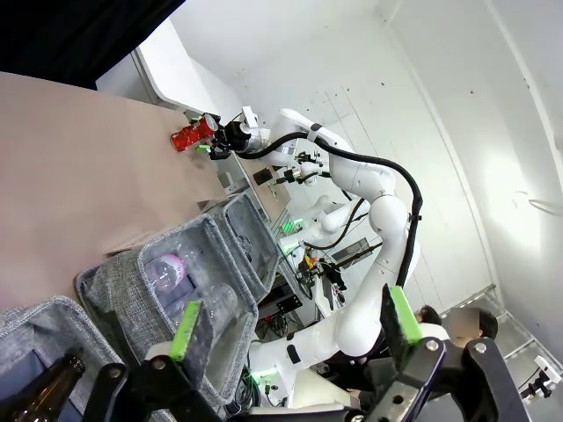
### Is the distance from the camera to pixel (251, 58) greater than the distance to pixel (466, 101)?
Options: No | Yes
Yes

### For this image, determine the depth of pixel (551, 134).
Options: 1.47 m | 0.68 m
1.47 m

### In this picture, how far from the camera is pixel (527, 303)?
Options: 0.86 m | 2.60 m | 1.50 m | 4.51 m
2.60 m

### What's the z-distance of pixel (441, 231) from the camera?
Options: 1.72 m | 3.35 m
3.35 m

